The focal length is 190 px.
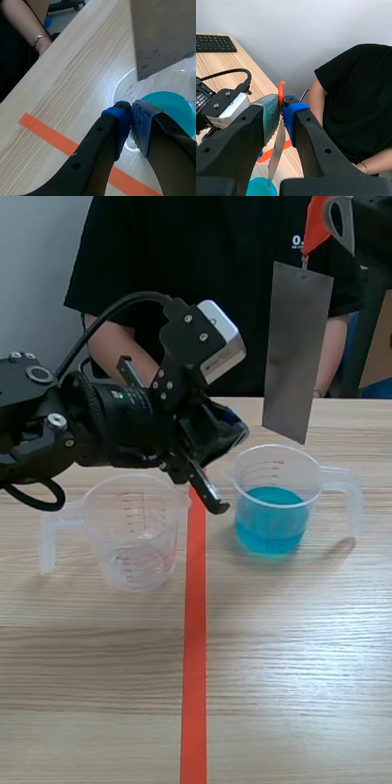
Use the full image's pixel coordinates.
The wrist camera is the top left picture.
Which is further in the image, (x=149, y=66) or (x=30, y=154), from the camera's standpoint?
(x=30, y=154)

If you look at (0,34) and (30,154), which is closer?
(30,154)

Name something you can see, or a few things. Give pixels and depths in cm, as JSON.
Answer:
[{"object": "forearm", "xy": [24, 15], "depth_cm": 60.1}]

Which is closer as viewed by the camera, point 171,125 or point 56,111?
point 171,125

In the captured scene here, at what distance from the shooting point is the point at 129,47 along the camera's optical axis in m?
0.330

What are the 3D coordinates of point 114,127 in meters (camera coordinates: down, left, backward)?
(0.016, -0.009, -0.098)

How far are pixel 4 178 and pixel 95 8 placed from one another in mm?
365

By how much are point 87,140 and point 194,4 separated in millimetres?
77

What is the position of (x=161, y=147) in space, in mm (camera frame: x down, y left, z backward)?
(24, -31, -89)

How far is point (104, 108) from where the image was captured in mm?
284

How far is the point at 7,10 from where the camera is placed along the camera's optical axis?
592 millimetres

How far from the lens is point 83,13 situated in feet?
1.383

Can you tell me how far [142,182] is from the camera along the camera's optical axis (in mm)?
217

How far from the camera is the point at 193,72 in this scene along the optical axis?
175mm

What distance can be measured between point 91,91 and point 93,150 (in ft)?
0.774

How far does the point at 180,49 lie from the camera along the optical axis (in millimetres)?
110

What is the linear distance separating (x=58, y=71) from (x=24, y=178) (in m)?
0.185

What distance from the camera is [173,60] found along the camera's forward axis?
0.119 meters
